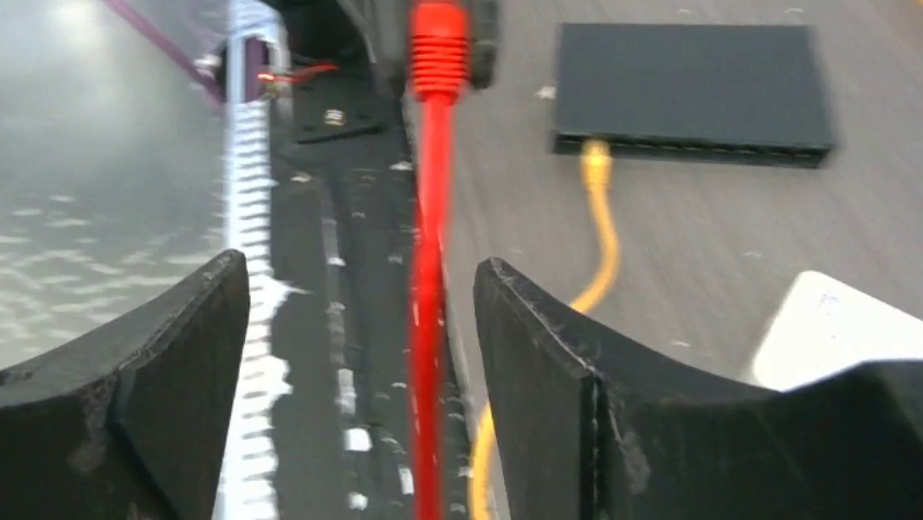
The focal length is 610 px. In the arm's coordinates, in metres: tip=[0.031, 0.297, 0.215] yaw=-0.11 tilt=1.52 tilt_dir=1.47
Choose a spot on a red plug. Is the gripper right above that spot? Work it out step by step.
Red plug: pixel (439, 21)
Going straight down, the gripper lands at: (435, 462)
Error right in the image: about 0.026 m
Error up in the image: about 0.038 m
Image right, in the arm's axes = (cos(yaw), sin(yaw)) = (cos(-0.11), sin(-0.11)) = (0.994, -0.110)
Image up, in the arm's axes = (-sin(yaw), cos(yaw)) = (0.110, 0.994)
Move = error right * image right + error up * image up = 0.026 * (0.994, -0.110) + 0.038 * (0.110, 0.994) = (0.030, 0.035) m
Goal = tip + move = (0.031, 0.297) + (0.030, 0.035) = (0.061, 0.332) m
Length of the move = sqrt(0.030^2 + 0.035^2) = 0.046 m
Lined up (within 0.02 m)? 0.046 >= 0.02, so no
